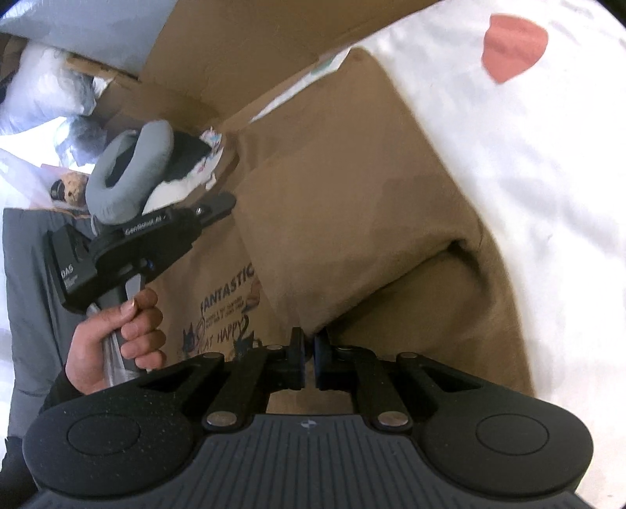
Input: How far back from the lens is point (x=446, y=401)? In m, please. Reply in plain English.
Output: Seen from the camera, point (x=446, y=401) lies at a depth of 0.060 m.
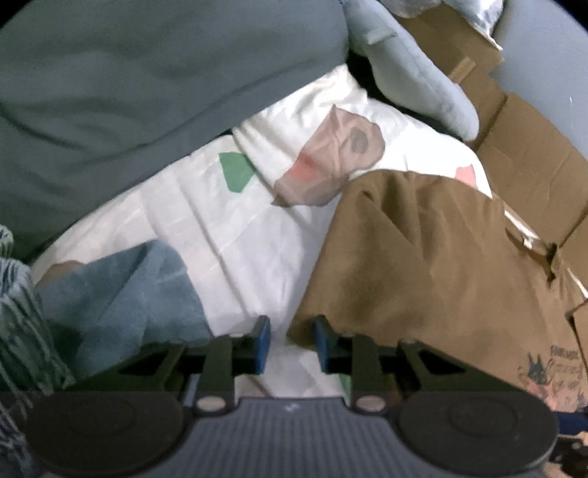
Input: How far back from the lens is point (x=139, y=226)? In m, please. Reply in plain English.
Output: Seen from the camera, point (x=139, y=226) lies at a depth of 0.180 m.
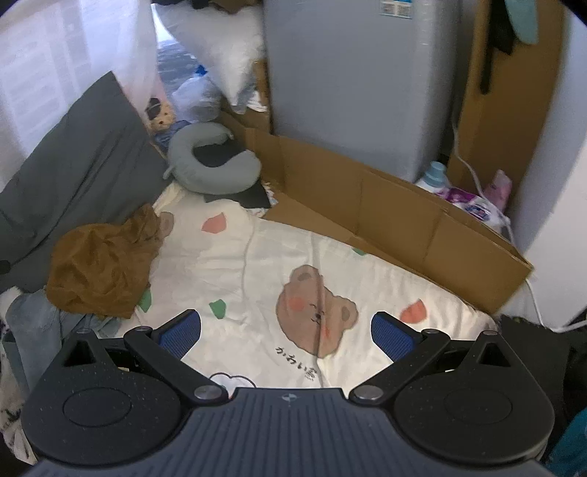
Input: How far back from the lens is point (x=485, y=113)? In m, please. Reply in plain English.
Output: Seen from the camera, point (x=485, y=113) lies at a depth of 0.534 m.
